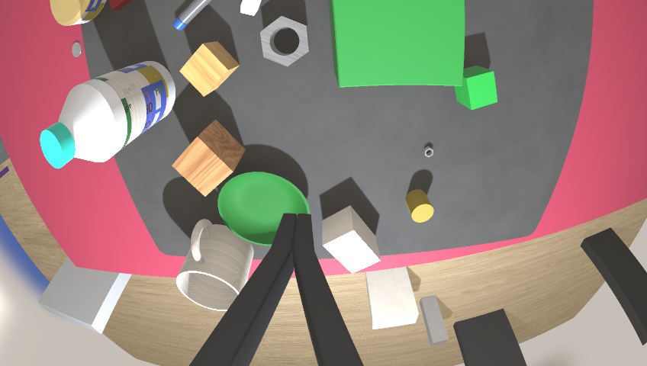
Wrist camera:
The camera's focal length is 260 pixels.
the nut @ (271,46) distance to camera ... 20 centimeters
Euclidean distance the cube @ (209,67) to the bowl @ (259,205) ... 17 centimeters
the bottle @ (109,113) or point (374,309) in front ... the bottle @ (109,113)
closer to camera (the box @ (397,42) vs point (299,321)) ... the box @ (397,42)
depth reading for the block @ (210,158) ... 22 centimeters
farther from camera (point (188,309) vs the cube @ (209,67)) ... point (188,309)
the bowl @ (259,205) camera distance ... 30 centimeters
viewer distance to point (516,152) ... 27 centimeters
